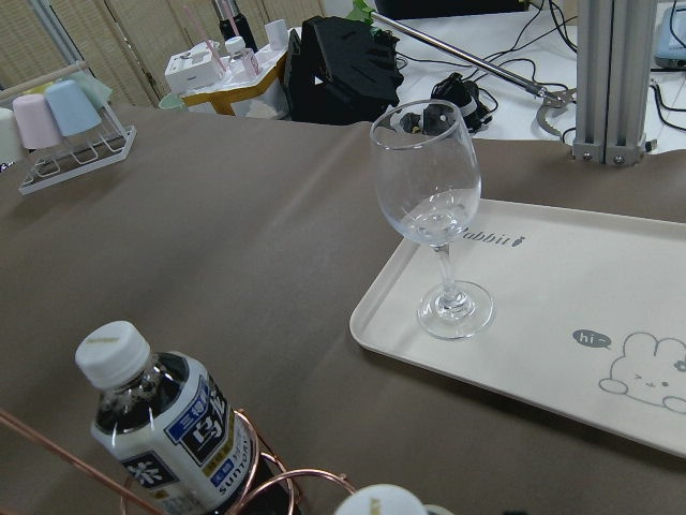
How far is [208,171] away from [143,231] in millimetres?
153

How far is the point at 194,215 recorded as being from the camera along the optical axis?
73.8cm

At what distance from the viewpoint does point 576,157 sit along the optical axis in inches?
22.25

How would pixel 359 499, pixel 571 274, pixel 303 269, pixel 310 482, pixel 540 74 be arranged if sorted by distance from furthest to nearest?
pixel 540 74 → pixel 303 269 → pixel 571 274 → pixel 310 482 → pixel 359 499

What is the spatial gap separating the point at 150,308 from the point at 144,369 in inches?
15.06

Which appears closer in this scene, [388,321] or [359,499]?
[359,499]

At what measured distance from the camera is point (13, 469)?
0.481m

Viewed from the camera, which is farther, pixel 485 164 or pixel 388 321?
pixel 485 164

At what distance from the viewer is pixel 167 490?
0.262m

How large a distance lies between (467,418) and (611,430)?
9.9 cm

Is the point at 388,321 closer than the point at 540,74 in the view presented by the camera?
Yes

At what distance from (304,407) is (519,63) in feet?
2.908

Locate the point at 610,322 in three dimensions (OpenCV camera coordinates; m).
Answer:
(0.219, 0.055, 0.407)

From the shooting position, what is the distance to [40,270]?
75.0cm

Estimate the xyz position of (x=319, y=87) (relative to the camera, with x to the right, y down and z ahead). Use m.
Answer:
(-0.045, -0.312, 0.919)

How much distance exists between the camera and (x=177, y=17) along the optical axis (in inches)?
78.71

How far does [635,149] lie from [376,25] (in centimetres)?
92.8

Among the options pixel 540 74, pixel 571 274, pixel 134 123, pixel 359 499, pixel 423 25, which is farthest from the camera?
pixel 423 25

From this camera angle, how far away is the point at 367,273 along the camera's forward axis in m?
0.537

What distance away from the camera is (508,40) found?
1.127 meters

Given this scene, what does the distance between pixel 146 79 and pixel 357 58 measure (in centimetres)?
116.4

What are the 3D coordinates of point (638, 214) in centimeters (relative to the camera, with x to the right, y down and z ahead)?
(28.7, -4.1, 48.4)

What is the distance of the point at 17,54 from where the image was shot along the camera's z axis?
62.39 inches
